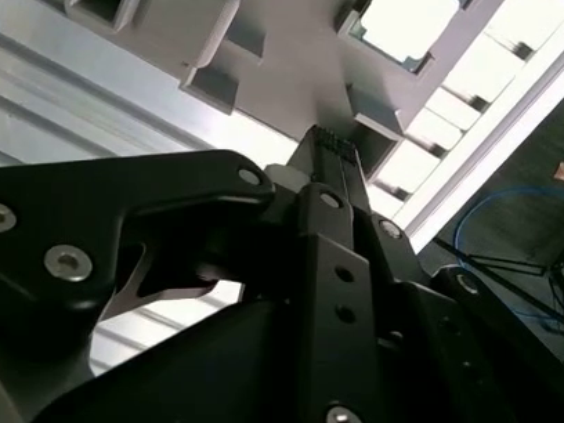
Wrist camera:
Pixel (x=490, y=96) is at a depth of 13.6 inches.
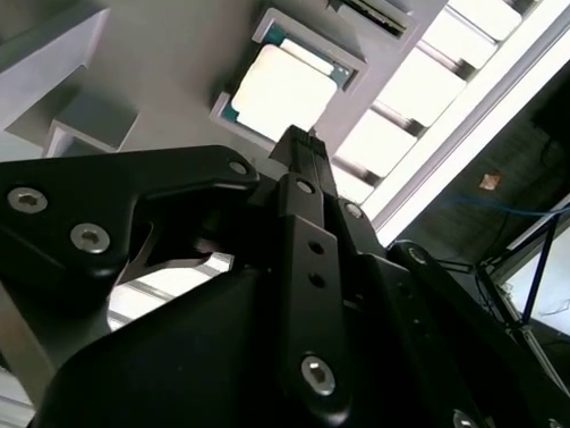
Pixel (x=547, y=134) is at a depth of 44.7 inches.
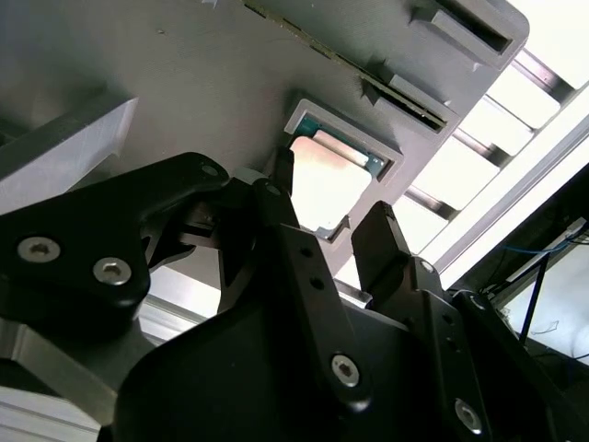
Pixel (x=298, y=196) is at a depth of 7.2 inches.
